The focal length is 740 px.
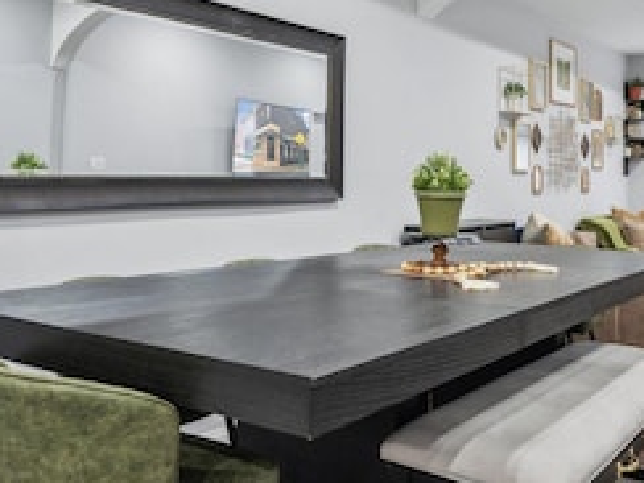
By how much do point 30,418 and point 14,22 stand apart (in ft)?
5.38

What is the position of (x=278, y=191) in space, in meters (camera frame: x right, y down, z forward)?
(-0.18, -0.24, 3.44)

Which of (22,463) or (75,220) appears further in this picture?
(75,220)

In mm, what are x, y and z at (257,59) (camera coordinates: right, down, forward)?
(-273, -816, 3296)

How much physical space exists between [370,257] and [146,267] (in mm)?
878

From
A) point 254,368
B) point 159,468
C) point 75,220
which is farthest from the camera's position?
point 75,220

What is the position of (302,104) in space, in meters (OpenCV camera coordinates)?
(-0.08, -0.66, 3.55)

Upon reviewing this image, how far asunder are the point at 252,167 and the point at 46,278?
3.41ft

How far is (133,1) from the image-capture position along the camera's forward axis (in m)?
2.74

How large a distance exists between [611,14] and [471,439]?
5.43 metres

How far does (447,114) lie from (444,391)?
3.00 meters

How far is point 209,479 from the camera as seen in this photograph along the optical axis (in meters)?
1.48

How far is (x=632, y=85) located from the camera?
25.6 ft

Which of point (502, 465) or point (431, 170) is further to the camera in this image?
point (431, 170)

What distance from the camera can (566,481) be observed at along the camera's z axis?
140 centimetres

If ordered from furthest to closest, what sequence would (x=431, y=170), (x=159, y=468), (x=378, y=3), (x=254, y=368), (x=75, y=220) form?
(x=378, y=3)
(x=75, y=220)
(x=431, y=170)
(x=159, y=468)
(x=254, y=368)

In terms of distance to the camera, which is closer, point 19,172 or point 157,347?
point 157,347

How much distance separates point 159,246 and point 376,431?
1546 millimetres

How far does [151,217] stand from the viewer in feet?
9.61

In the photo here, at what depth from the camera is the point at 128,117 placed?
2811 mm

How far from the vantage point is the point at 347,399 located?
1028 mm

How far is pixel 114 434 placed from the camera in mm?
1197

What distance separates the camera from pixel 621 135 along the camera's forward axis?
304 inches
